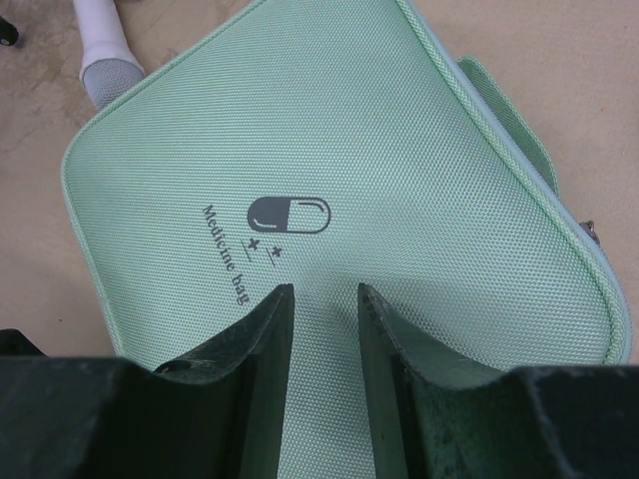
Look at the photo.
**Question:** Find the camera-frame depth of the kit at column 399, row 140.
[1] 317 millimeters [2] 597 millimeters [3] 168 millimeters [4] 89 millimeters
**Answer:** 3

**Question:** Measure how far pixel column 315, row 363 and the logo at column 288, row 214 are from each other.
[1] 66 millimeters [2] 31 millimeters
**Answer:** 1

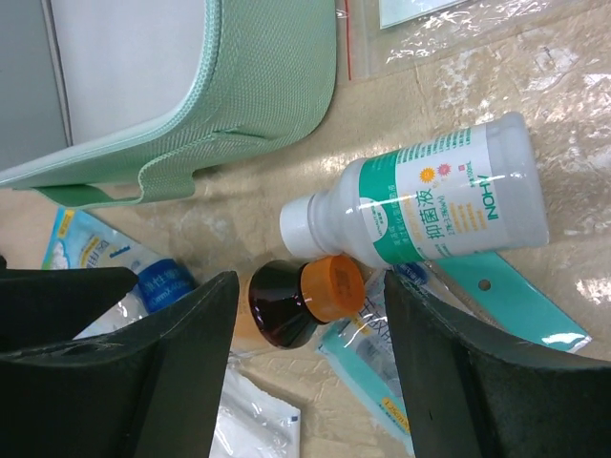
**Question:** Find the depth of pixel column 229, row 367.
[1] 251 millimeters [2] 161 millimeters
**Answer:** 1

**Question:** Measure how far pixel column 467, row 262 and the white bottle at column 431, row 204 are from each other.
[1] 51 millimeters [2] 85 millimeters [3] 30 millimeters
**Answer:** 1

